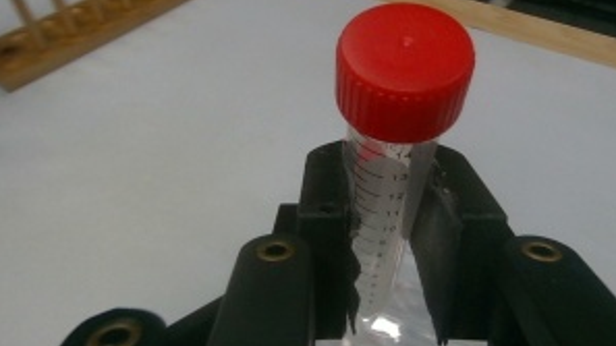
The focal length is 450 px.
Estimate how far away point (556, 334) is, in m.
0.055
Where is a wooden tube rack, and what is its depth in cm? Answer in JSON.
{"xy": [21, 54], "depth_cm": 39.8}
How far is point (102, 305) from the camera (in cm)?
25.4
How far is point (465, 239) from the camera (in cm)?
7.5
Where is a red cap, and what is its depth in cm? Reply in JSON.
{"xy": [407, 56], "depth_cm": 6.4}
